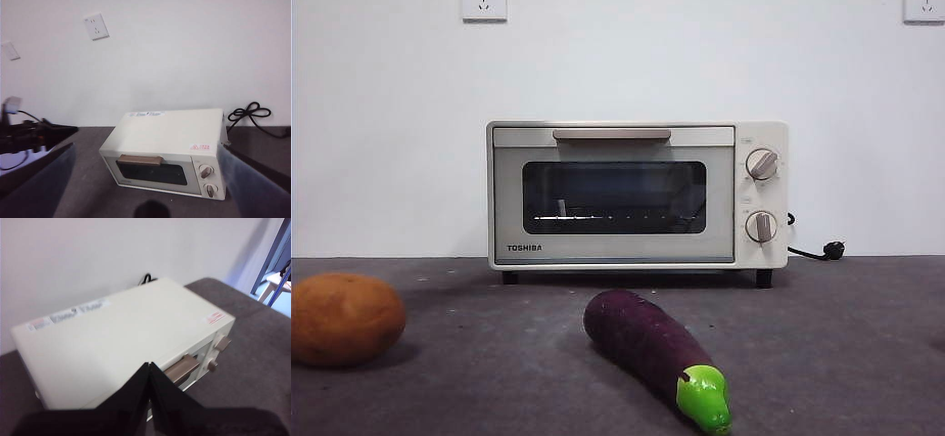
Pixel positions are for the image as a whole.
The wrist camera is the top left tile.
My fingers need to get to the oven at (168, 150). Left or right, up or down, forward or back, by how much each? Round it. -> Right: 5 cm; down: 23 cm; forward: 36 cm.
